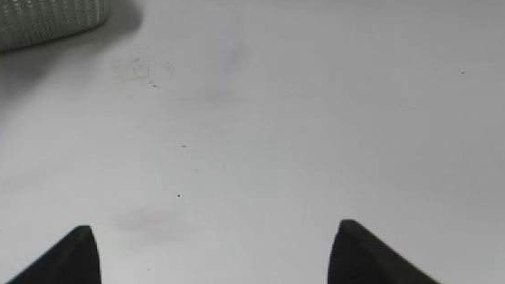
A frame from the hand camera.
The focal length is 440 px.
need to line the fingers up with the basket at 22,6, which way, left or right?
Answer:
left
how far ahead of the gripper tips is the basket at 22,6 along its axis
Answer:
34.7 cm
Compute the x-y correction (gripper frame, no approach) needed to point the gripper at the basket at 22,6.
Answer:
left 17.5 cm, up 3.7 cm
